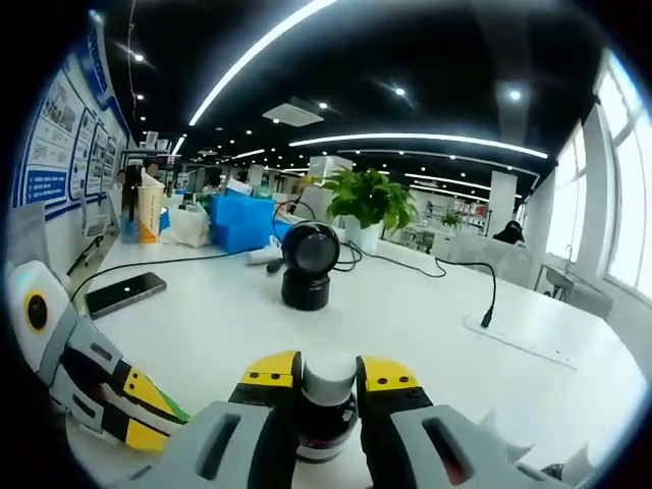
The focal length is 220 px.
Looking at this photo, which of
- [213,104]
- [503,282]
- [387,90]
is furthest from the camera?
[213,104]

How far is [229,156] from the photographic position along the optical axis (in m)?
5.12

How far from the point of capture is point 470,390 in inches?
7.03

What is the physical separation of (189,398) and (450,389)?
0.28 metres

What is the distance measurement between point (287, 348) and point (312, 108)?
4.25 metres

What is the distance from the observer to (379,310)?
0.37 meters

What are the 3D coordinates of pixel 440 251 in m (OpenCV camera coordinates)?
(1.489, 0.012, 2.787)

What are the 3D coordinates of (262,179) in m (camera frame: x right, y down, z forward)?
(-1.810, -1.750, 4.922)

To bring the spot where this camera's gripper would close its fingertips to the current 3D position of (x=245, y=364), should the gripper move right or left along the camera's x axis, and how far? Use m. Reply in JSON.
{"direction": "left", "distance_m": 0.108}

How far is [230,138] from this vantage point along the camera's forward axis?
4852 millimetres

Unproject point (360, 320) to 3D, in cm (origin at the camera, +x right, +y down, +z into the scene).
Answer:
(4.0, 11.3, 33.2)

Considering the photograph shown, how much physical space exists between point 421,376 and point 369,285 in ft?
0.92

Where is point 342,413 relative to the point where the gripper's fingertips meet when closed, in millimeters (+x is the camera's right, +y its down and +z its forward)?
(-7, 28, -40)

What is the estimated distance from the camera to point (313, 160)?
460.4 centimetres

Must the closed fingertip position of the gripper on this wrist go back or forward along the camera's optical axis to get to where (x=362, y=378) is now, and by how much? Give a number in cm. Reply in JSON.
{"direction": "back", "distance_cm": 4.6}

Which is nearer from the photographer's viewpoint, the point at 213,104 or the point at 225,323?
the point at 225,323

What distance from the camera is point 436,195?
4534 mm

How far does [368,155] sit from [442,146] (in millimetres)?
1838

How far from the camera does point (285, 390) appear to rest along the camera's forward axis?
0.213 ft

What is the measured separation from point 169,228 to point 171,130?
6341 mm

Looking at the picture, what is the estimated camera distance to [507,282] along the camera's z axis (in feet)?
2.16

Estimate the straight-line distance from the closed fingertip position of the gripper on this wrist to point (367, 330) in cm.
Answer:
19.3

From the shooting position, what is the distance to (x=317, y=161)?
179.17 inches

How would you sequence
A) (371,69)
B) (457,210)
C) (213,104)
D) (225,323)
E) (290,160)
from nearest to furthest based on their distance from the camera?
(225,323) < (371,69) < (213,104) < (457,210) < (290,160)

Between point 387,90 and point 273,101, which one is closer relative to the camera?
point 387,90

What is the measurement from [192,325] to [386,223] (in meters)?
0.66
